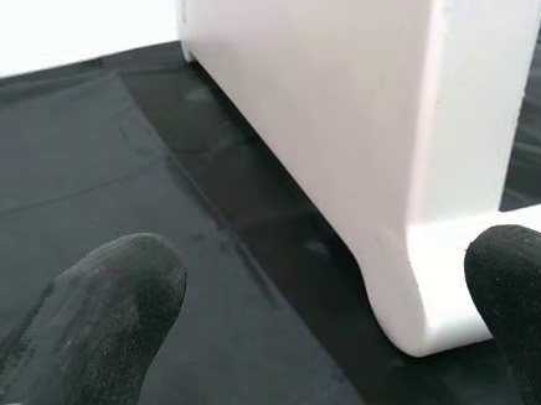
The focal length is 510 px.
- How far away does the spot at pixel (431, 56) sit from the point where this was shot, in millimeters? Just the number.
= 145
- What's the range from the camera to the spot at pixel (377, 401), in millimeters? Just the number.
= 166
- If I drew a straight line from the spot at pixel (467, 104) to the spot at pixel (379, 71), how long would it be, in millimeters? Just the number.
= 32
